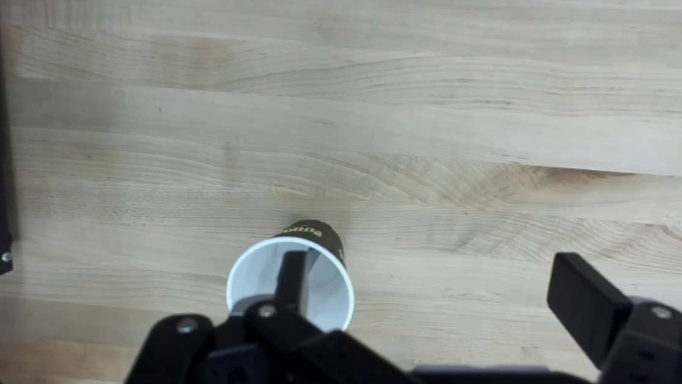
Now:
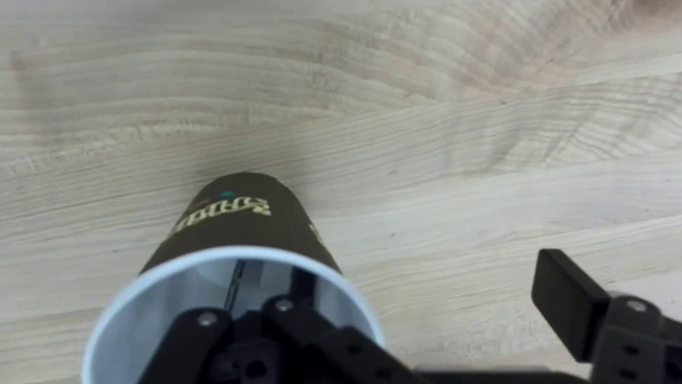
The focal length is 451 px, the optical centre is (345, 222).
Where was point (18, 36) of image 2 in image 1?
[232, 136]
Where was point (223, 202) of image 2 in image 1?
[301, 228]
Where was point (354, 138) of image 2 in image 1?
[378, 215]
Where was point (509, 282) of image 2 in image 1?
[462, 327]
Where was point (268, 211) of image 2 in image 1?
[320, 235]
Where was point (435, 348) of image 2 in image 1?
[407, 361]
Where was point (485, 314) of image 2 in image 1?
[444, 346]
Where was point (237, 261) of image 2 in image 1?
[300, 269]
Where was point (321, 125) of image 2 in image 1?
[362, 204]
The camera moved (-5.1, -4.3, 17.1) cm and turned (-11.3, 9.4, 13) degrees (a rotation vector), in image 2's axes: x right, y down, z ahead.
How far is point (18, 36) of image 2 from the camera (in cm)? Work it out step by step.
Match in image 1: (232, 136)
Lens distortion: small
Corrected for the turn = (232, 136) rotated by (11.3, -9.4, -13) degrees = (111, 72)
Disparity in x = 111 - 18 = 93 px
Pixels from centre = 111 - 345 = -234 px
Depth = (focal length · move right - pixels from centre · move ahead) / disparity = (451 · (-5.1) - (-234) · 17.1) / 93 = (-2300.1 - (-4001.4)) / 93 = 1701.3 / 93 = 18.3 cm
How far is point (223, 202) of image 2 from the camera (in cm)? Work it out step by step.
Match in image 1: (301, 228)
Lens distortion: small
Corrected for the turn = (301, 228) rotated by (11.3, -9.4, -13) degrees = (216, 156)
Disparity in y = 156 - 202 = -46 px
Pixels from centre = 156 - 222 = -66 px
Depth = (focal length · move down - pixels from centre · move ahead) / disparity = (451 · (-4.3) - (-66) · 17.1) / (-46) = (-1939.3 - (-1128.6)) / (-46) = -810.7 / (-46) = 17.6 cm
